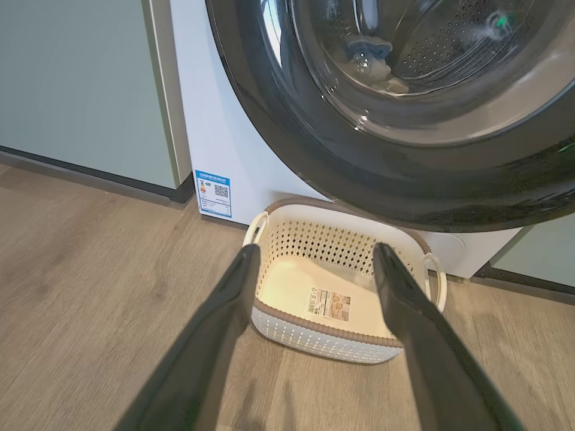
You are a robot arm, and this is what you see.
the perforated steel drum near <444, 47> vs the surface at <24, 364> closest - the perforated steel drum near <444, 47>
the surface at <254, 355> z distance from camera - 47.2 cm
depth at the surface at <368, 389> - 44.7 cm
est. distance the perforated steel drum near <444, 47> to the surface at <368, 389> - 49.1 cm
